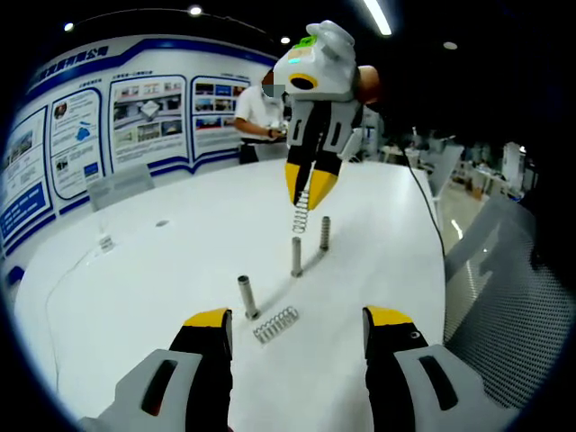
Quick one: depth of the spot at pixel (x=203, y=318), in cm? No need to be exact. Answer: roughly 9 centimeters
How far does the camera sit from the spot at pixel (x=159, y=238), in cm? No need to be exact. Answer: roughly 35 centimeters
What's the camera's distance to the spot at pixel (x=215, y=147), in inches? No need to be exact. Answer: roughly 85 inches
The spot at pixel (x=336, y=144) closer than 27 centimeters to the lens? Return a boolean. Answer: true
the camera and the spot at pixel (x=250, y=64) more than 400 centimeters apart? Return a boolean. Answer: false
